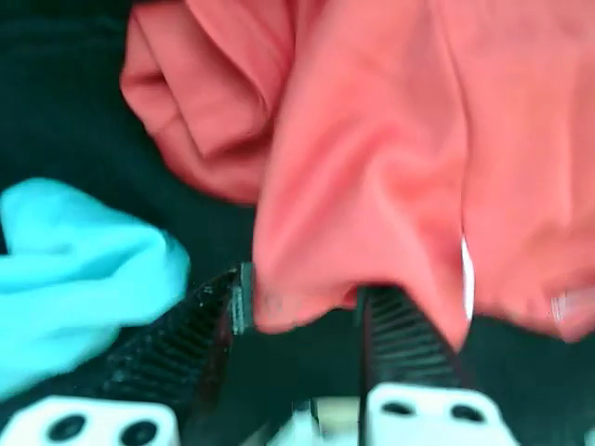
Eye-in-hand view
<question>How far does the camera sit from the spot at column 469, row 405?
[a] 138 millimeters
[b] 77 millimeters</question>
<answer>b</answer>
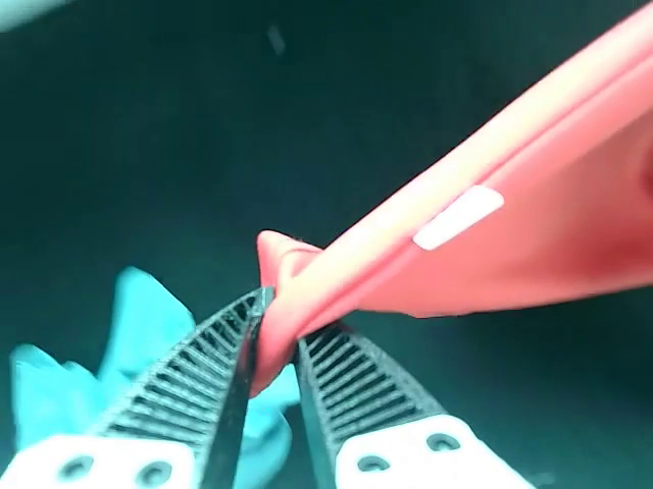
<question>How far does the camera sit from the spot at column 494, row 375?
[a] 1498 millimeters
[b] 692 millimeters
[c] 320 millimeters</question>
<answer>c</answer>
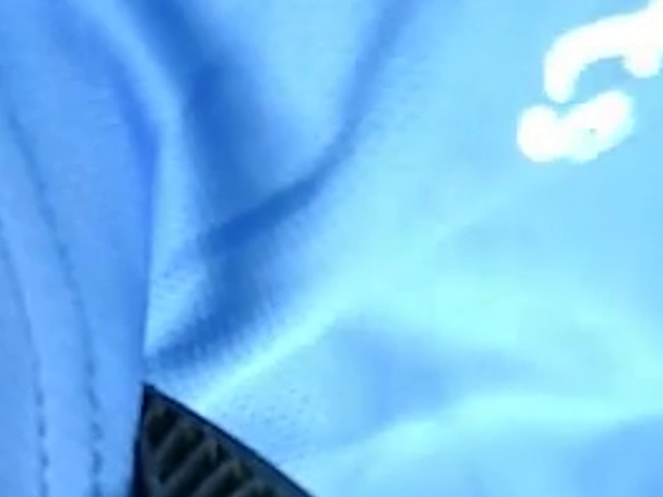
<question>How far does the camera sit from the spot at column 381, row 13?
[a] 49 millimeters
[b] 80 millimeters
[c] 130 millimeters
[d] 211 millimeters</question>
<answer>c</answer>
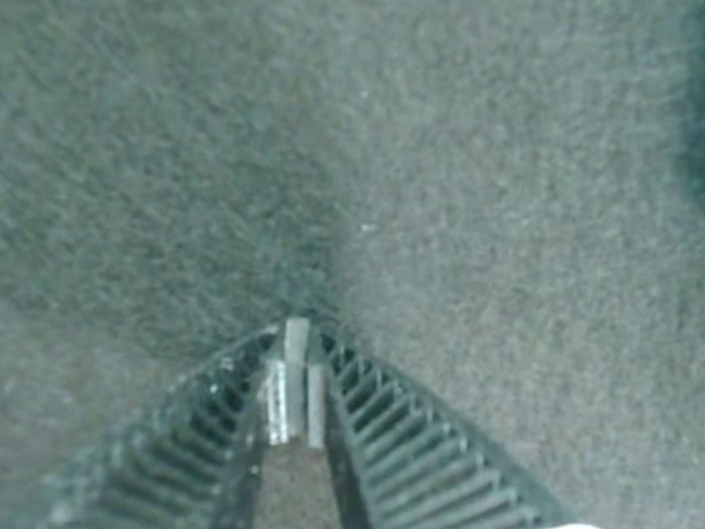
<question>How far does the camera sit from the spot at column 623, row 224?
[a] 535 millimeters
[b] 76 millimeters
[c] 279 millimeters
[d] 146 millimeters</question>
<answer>d</answer>
